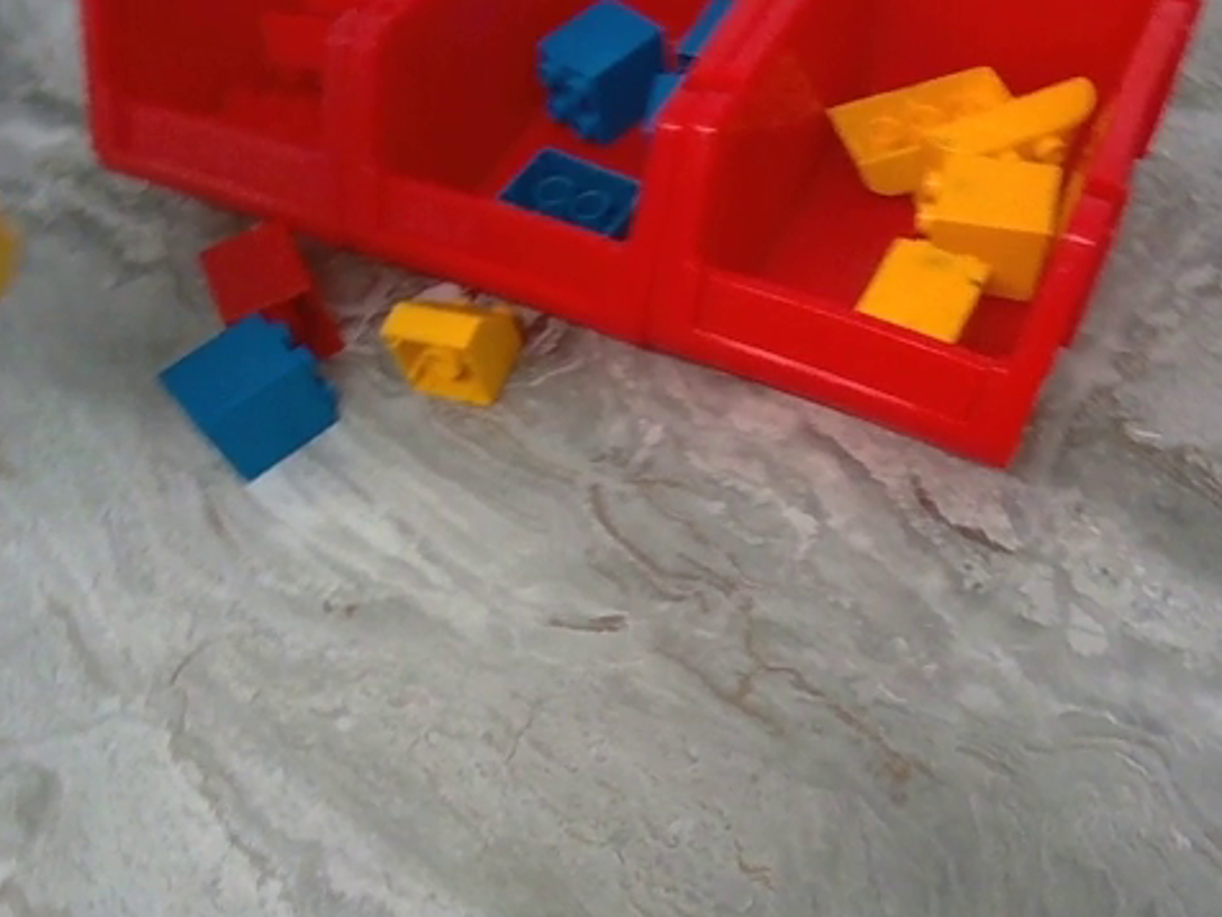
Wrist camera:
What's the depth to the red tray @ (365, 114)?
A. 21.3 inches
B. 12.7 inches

B

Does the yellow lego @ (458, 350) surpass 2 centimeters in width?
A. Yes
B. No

A

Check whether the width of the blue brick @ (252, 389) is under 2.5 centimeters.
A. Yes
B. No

B

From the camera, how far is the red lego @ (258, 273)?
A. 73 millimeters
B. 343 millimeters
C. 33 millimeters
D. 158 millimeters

B

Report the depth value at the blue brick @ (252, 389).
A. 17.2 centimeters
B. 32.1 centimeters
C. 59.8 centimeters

B

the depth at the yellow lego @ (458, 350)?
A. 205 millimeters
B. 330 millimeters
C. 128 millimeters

B

